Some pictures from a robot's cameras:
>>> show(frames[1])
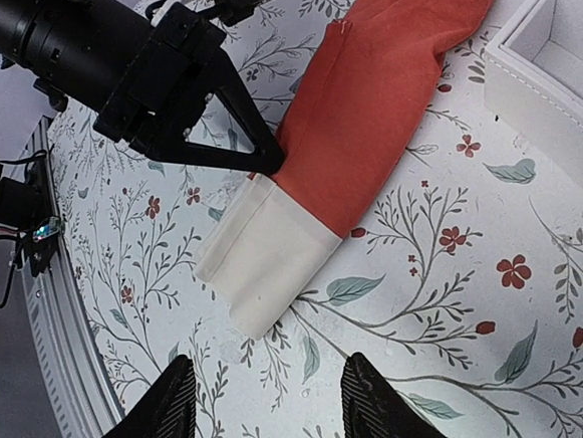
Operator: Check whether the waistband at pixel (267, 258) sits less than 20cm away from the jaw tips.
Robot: Yes.
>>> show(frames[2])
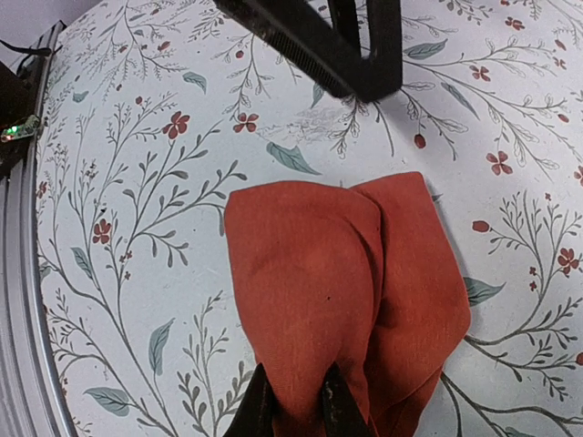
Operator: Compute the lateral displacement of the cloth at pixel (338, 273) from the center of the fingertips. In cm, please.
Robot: Right 1.3cm.
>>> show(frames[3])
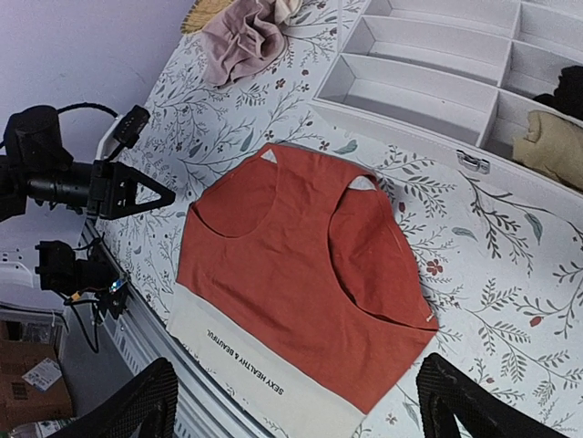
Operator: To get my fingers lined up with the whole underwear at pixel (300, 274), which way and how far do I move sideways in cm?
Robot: Right 0.8cm.
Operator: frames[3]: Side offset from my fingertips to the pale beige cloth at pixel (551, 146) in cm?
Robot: Right 18.2cm.
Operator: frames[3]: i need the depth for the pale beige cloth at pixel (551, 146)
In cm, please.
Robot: 16.3cm.
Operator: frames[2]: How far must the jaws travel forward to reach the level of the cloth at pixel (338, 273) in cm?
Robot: 1.7cm.
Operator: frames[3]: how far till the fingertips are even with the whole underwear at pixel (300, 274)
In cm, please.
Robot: 19.2cm.
